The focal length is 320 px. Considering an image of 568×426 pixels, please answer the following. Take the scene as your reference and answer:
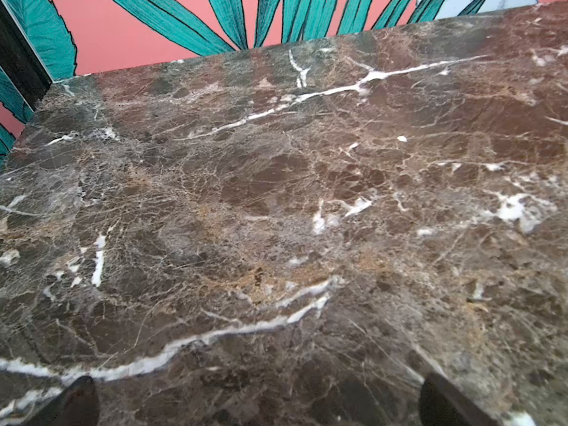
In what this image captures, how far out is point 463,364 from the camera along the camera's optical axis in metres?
0.164

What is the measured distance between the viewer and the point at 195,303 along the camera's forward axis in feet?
0.625

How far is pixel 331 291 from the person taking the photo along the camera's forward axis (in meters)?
0.191

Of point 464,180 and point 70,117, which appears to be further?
point 70,117

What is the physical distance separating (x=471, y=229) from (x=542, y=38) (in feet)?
0.792

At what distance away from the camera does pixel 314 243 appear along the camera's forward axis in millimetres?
211

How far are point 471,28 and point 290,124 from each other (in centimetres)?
22.8

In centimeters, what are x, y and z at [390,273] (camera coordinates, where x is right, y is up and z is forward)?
(6.1, -3.3, 19.5)

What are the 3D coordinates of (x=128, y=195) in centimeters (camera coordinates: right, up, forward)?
(-12.3, 1.3, 24.7)

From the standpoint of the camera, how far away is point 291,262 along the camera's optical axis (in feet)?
0.667

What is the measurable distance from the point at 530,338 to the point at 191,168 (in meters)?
0.235

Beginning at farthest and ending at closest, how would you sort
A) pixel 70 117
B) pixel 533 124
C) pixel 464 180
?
pixel 70 117
pixel 533 124
pixel 464 180

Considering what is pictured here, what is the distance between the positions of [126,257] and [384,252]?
167mm

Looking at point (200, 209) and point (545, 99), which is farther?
point (545, 99)

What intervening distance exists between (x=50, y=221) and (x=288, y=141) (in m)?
0.195

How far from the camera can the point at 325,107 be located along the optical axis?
0.295 meters

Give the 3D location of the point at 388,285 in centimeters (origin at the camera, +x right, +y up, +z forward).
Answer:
(5.8, -3.8, 19.1)

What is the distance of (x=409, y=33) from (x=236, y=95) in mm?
202

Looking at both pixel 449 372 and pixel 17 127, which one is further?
pixel 17 127

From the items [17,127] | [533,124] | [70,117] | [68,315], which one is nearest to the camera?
[68,315]

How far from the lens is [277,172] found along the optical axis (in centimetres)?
25.0

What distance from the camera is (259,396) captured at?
0.161m

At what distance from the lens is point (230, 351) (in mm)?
174
